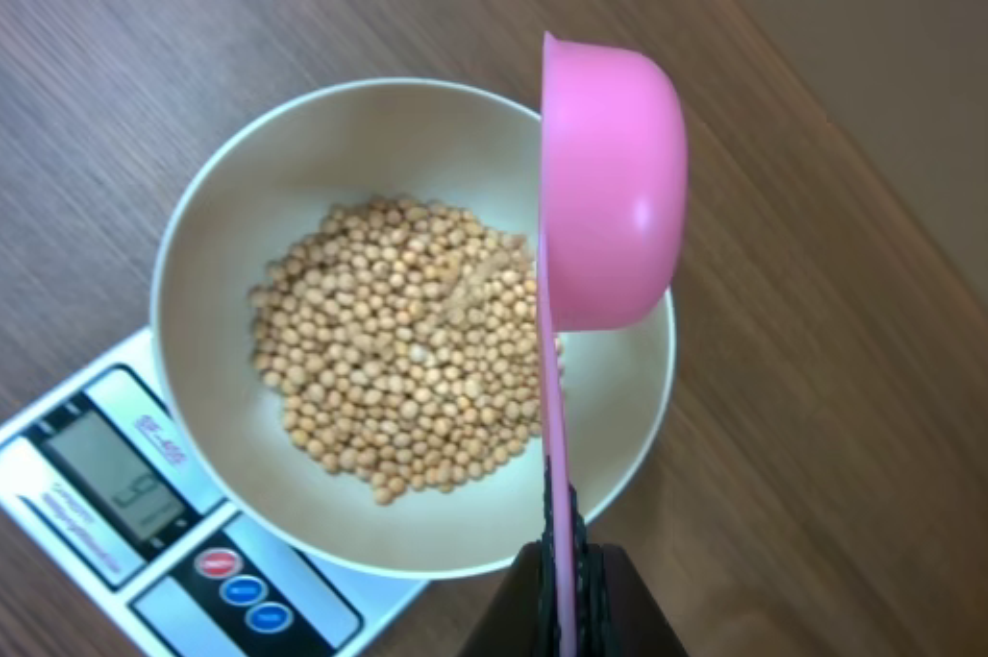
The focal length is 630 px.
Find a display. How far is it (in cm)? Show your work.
Position in the image: (116, 473)
Edges: (71, 423), (162, 527)
Apparent size = sqrt((162 - 71)**2 + (527 - 423)**2) = 138 px
Actual size ~ 5.2 cm
Depth = focal length * actual size / apparent size = 630 * 5.2 / 138 = 23.7 cm
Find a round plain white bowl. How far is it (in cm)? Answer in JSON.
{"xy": [433, 141], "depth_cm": 24.3}
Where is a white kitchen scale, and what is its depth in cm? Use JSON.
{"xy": [241, 611], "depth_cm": 23.7}
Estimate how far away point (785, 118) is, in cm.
42.0
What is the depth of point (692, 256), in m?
0.368
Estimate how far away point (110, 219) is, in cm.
26.7
